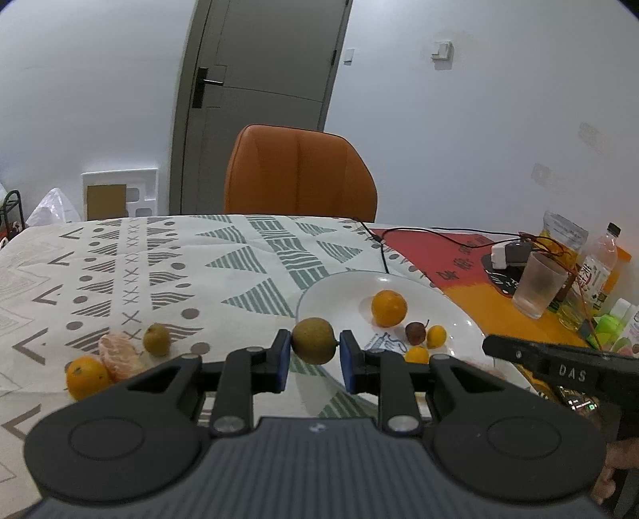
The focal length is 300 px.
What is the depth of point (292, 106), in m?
1.578
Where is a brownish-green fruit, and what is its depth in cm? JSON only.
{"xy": [313, 340], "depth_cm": 13.7}
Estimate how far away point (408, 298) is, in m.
0.352
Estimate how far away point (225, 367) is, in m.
0.086
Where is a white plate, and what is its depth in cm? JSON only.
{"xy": [339, 291], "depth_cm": 32.9}
